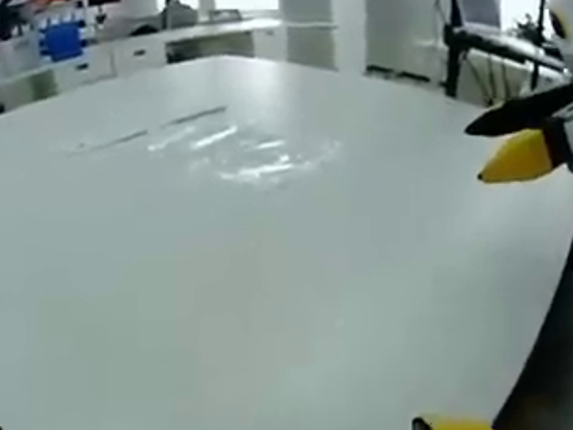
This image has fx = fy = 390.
**Is point x=401, y=201 further away from the camera than the broad white table located at x=156, y=265?**
Yes.

**Is point x=23, y=91 nearer to the camera than point x=293, y=219, or the other way round?**
Point x=293, y=219.

**If I drew a straight line from point x=67, y=228 to the broad white table located at x=156, y=265, how long would it be, in centimetres?**
Approximately 12.4 cm.

**between point x=67, y=228 and point x=63, y=366 which is further from camera**
Point x=67, y=228.

**Who's farther from the camera here, point x=49, y=345 or point x=164, y=41?**
Point x=164, y=41.

